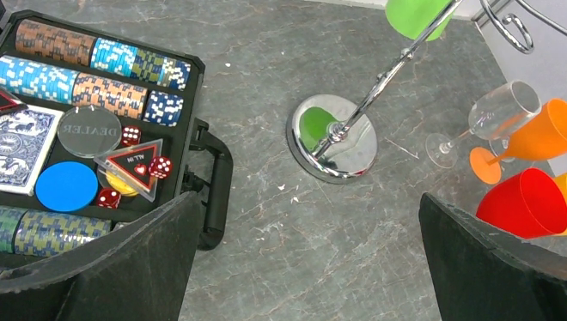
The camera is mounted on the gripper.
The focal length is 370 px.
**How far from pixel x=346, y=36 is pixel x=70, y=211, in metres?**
Approximately 0.522 metres.

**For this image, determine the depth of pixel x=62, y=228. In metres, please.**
Approximately 0.350 metres.

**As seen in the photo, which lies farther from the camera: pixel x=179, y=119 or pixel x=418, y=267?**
Pixel x=418, y=267.

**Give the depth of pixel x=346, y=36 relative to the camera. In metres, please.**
Approximately 0.674 metres.

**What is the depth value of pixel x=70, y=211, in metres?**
Approximately 0.362 metres.

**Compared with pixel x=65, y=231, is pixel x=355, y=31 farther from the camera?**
Yes.

